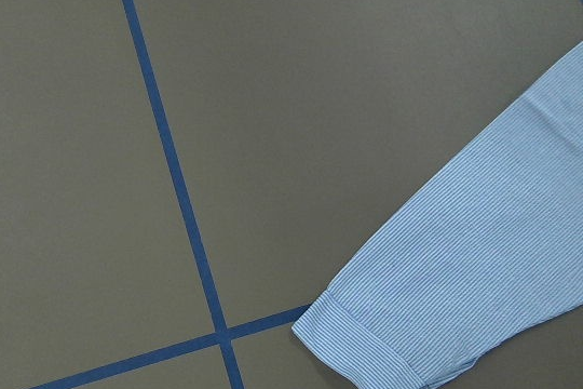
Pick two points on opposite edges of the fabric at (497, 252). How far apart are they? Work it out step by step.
True size ≈ 14.8 cm
Endpoints: (430, 179), (555, 315)
Size in pixels = √((555 - 430)² + (315 - 179)²) = 185 px
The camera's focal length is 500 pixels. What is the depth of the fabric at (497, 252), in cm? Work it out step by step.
Distance from the camera = focal length × true size / size in pixels = 500 × 14.8 / 185 = 40.0 cm
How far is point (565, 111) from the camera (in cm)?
43.6
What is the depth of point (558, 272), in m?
0.41
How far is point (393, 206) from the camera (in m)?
0.43
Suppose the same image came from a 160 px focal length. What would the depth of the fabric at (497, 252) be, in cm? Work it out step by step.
Distance from the camera = focal length × true size / size in pixels = 160 × 14.8 / 185 = 12.8 cm
